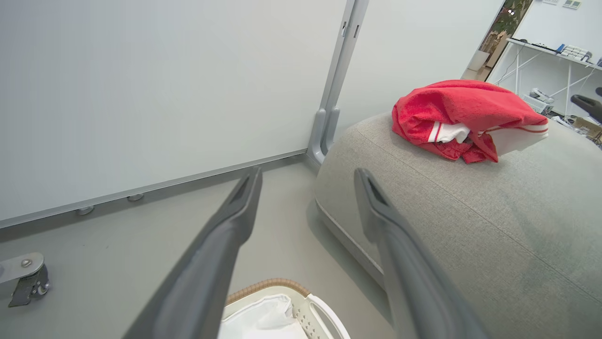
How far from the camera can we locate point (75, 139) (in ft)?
1.35

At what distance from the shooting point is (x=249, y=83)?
56.5cm

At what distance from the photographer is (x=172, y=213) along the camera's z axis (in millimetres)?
599

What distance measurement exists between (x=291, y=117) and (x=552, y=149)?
69.0cm

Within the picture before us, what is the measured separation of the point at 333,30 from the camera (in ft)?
2.04

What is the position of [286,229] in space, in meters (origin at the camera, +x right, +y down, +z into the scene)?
(-0.043, 0.189, 0.635)

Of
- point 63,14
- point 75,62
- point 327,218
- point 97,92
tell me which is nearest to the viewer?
point 63,14

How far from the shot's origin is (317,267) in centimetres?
56.3

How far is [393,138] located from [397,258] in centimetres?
42.7

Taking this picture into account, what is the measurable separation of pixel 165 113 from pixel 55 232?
379mm

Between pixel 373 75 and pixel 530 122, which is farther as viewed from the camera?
pixel 373 75

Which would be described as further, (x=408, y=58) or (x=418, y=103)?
(x=408, y=58)

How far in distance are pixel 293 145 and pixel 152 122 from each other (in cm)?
43.1

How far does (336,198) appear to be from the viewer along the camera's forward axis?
52.1 cm

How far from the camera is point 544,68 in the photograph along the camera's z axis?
2.77m

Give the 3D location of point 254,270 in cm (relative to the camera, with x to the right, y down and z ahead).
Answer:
(-10.9, 25.4, 52.2)

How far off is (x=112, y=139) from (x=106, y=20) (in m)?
0.22

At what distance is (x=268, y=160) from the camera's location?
2.523 ft

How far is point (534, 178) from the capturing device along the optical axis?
1.292 feet

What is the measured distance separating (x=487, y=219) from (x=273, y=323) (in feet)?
1.26

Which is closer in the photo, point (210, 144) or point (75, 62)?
point (75, 62)

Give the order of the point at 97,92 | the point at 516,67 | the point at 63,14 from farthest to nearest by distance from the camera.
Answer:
1. the point at 516,67
2. the point at 97,92
3. the point at 63,14

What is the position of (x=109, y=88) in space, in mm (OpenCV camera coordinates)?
(-352, -133, 401)
